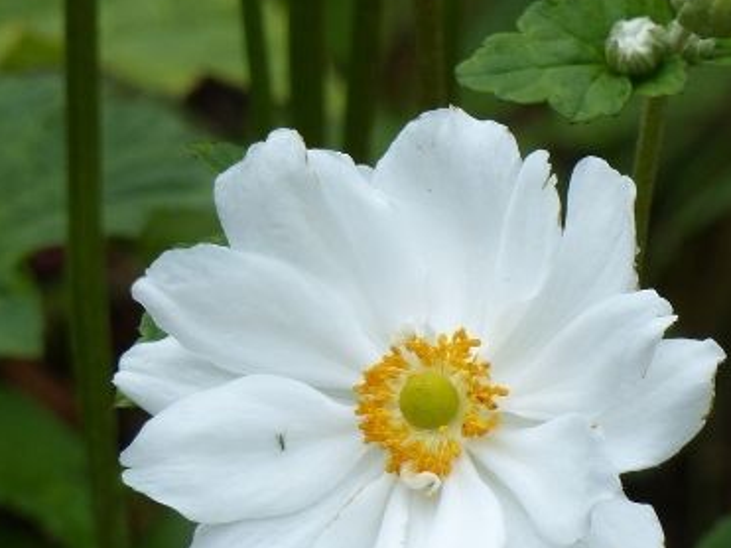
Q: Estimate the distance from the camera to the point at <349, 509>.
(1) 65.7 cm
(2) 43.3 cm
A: 2
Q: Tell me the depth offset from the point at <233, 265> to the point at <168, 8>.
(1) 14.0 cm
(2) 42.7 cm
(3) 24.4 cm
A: 3
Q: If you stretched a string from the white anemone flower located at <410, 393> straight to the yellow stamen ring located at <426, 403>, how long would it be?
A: 0.2 cm
